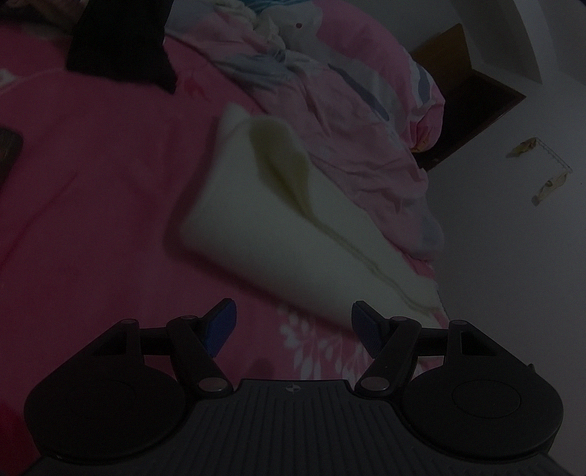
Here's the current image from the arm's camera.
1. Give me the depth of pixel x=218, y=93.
about 41cm
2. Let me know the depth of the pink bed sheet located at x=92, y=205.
about 14cm
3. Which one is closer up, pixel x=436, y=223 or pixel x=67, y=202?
pixel x=67, y=202
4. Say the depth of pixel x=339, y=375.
about 22cm
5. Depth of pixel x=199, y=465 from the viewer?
about 4cm
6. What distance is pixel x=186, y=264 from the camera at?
about 18cm
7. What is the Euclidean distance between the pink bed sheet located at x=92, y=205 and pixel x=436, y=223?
about 99cm
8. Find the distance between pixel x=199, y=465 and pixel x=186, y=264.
about 15cm
